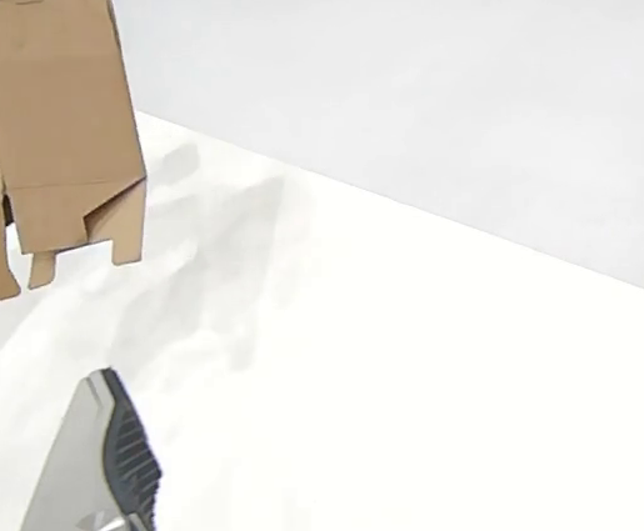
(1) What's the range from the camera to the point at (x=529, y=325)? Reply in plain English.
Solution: From where the picture was taken, the point at (x=529, y=325) is about 34.0 cm away.
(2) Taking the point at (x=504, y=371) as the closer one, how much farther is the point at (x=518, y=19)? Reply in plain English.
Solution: How much farther the point at (x=518, y=19) is than the point at (x=504, y=371) from the camera: 132.5 cm.
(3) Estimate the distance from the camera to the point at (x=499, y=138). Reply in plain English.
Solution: Measured from the camera, the point at (x=499, y=138) is 139.1 cm away.
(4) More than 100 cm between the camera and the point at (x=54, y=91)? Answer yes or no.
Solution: No.
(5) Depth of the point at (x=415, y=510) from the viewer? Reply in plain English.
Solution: The point at (x=415, y=510) is at a depth of 30.9 cm.
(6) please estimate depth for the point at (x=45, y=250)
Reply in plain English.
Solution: In camera coordinates, the point at (x=45, y=250) has a depth of 41.1 cm.
